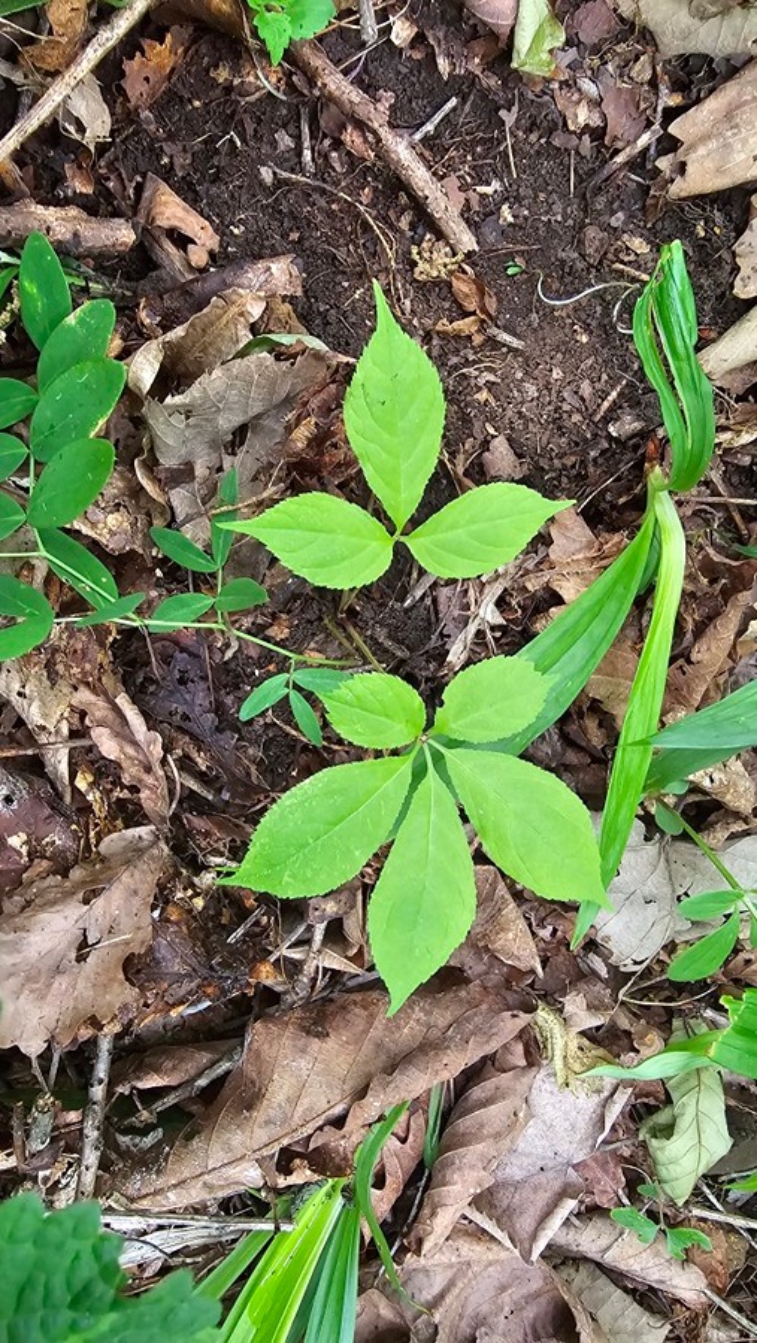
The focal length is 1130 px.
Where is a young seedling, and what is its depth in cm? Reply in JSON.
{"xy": [426, 815], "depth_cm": 24.7}
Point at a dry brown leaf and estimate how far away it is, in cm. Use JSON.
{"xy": [324, 1082], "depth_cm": 33.3}
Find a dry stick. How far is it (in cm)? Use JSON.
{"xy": [387, 143], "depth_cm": 32.9}
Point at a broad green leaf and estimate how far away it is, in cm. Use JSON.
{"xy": [396, 417], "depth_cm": 24.3}
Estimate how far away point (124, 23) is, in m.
0.305
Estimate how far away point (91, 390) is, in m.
0.271
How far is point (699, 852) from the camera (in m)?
0.362
